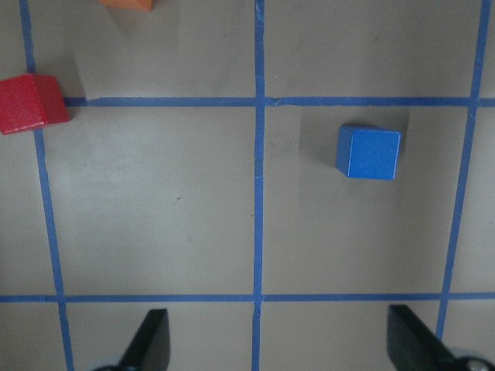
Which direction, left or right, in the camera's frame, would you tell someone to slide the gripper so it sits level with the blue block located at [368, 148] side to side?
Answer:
right
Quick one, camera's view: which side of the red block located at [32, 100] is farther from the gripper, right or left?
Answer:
left
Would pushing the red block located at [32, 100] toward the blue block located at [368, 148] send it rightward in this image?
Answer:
yes
